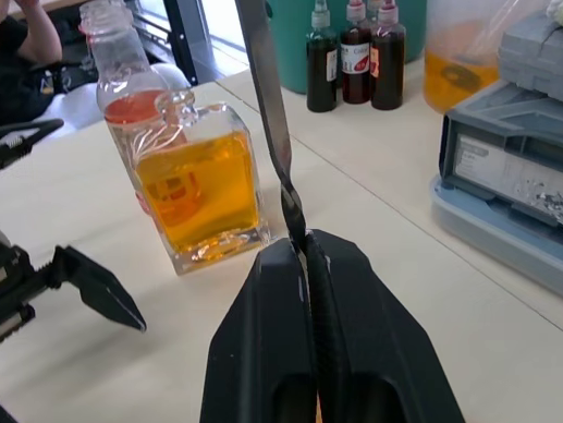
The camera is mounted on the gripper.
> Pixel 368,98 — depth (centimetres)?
Roughly 56.7 cm.
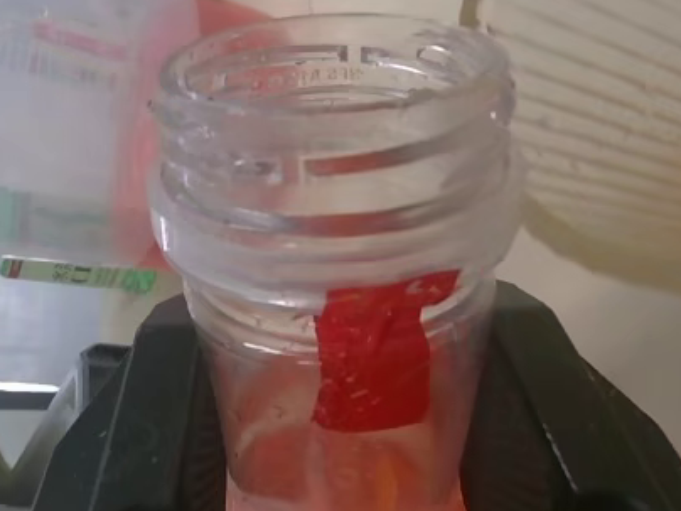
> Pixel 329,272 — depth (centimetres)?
Roughly 6.1 cm.
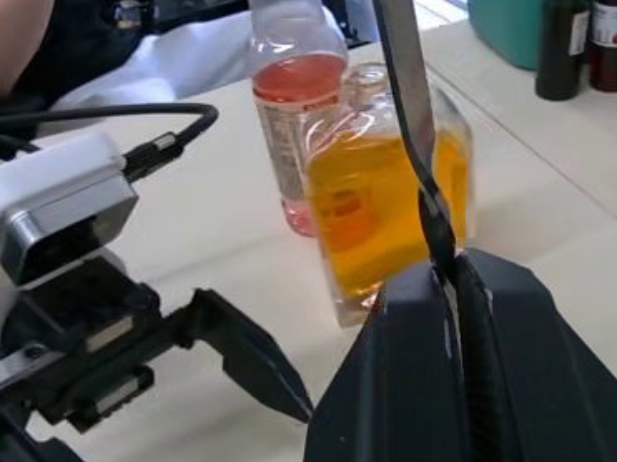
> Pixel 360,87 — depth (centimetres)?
Roughly 32.8 cm.
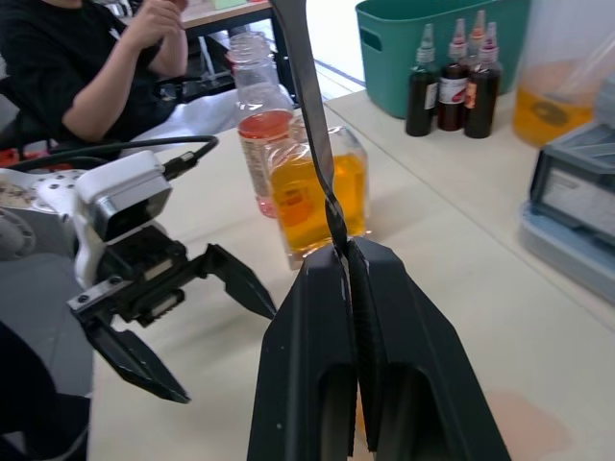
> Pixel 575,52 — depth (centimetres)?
Roughly 40.2 cm.
